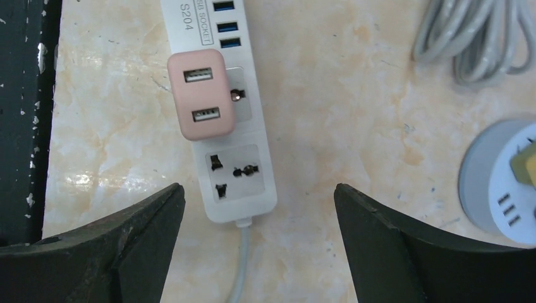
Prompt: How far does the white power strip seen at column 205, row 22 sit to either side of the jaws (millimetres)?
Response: 33 to the left

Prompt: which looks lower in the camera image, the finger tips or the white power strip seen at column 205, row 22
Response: the finger tips

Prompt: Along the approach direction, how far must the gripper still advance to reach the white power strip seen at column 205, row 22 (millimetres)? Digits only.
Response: 84

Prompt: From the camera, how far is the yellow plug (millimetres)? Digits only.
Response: 211

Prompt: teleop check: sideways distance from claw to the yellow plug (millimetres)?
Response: 203 to the right

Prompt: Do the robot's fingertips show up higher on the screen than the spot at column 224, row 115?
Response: no

